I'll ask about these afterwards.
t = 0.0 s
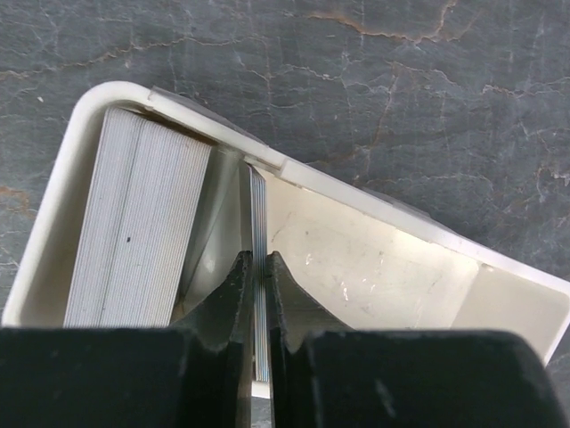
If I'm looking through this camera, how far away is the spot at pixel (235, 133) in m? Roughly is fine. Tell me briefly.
About 0.13 metres.
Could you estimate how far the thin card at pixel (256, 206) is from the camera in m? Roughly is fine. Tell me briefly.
Depth: 0.13 metres.
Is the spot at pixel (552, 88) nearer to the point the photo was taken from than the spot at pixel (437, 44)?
no
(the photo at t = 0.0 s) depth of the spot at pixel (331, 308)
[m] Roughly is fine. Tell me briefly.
0.23 metres from the camera.
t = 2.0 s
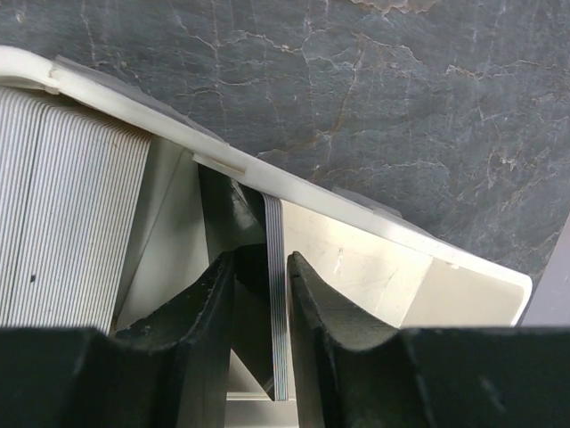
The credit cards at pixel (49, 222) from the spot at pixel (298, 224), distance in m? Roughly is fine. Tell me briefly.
Roughly 0.12 metres.
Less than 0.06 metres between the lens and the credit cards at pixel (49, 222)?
no
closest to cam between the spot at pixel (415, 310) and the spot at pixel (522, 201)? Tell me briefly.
The spot at pixel (415, 310), I think.
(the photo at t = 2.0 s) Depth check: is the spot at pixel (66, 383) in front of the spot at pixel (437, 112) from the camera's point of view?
yes
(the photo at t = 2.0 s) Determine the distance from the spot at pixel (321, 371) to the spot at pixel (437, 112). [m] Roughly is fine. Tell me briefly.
Around 0.21 metres.
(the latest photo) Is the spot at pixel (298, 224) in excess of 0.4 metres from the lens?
no
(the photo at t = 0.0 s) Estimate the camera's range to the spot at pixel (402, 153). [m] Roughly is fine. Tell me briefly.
Approximately 0.23 metres.
